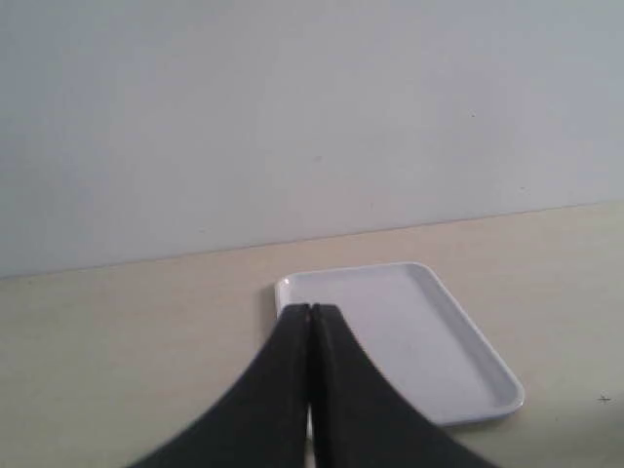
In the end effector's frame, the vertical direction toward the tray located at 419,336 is down.
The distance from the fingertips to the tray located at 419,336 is 40.0 cm.
